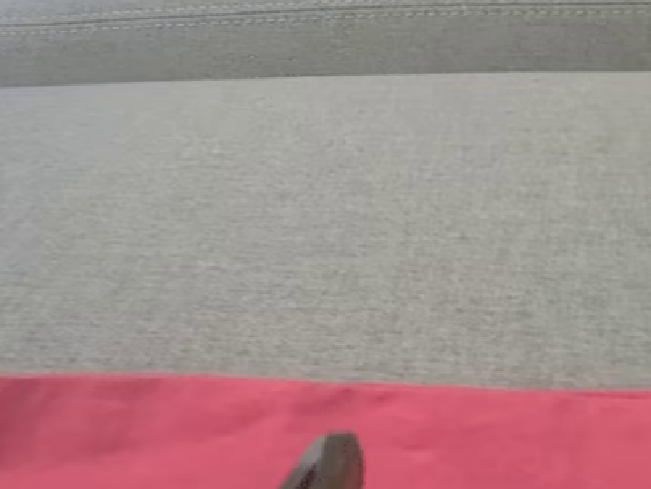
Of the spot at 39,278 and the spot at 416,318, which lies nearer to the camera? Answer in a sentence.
That would be the spot at 416,318.
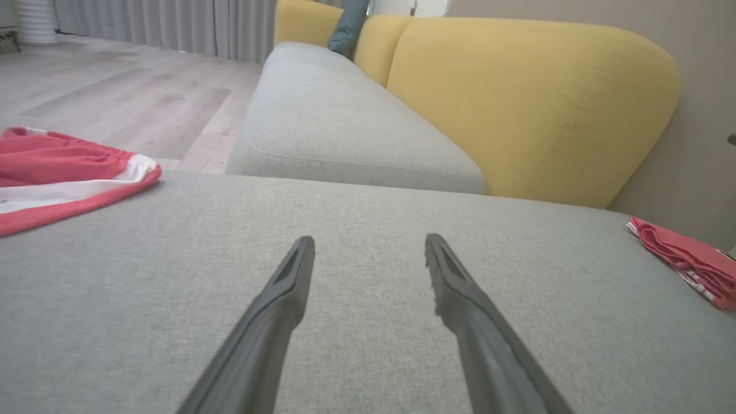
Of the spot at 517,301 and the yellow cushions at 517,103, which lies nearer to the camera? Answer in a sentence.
That would be the spot at 517,301.
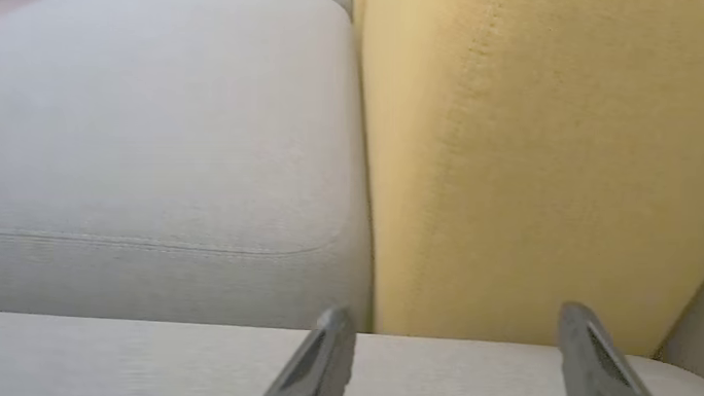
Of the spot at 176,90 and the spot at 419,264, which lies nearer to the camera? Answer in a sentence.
That would be the spot at 419,264.
